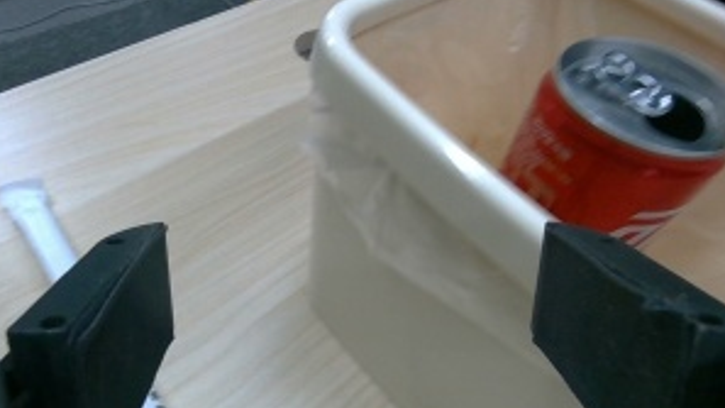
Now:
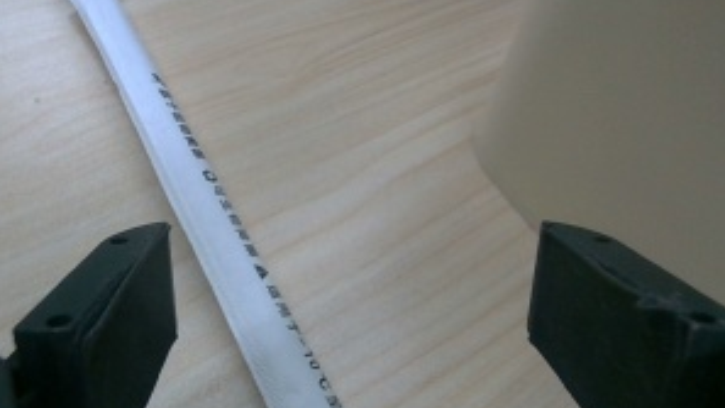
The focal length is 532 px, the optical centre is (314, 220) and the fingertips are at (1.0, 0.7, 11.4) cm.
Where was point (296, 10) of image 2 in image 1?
[180, 198]
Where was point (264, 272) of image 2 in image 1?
out of view
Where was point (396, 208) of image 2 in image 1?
[253, 347]
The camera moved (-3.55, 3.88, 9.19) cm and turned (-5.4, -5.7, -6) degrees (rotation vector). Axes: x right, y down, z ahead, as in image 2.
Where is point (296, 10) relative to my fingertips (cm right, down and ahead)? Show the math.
Same point in image 1: (180, 198)
Lens distortion: small
Corrected for the turn = (180, 198) rotated by (5.4, 5.7, 6) degrees = (240, 137)
Shift in y = 137 - 10 = 127 px
Pixels from centre = 137 - 220 = -83 px
Depth = (focal length * move down - pixels from centre * move ahead) / shift = (532 * 3.88 - (-83) * 9.19) / 127 = (2064.16 - (-762.77)) / 127 = 2826.93 / 127 = 22.3 cm
Right of the camera = (x - centre x) * depth / focal length = (296 - 314) * 22.3 / 532 = -0.8 cm
Down from the camera = (y - centre y) * depth / focal length = (10 - 220) * 22.3 / 532 = -8.8 cm
Offset = (right, down, depth) - fingertips = (-0.8, -8.8, 22.3) - (1.0, 0.7, 11.4) = (-1.8, -9.5, 10.9) cm
Would the fingertips close on that exact spot? no
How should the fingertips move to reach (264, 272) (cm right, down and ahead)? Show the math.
Same point in image 1: out of view, so can't triangulate
Depth by eye ≈ 14.8 cm
Right of the camera = (x - centre x) * depth / focal length = (264 - 314) * 14.8 / 532 = -1.4 cm
Down from the camera = (y - centre y) * depth / focal length = (272 - 220) * 14.8 / 532 = 1.4 cm
Offset = (right, down, depth) - fingertips = (-1.4, 1.4, 14.8) - (1.0, 0.7, 11.4) = (-2.4, 0.7, 3.4) cm
Would the fingertips close on that exact spot? no
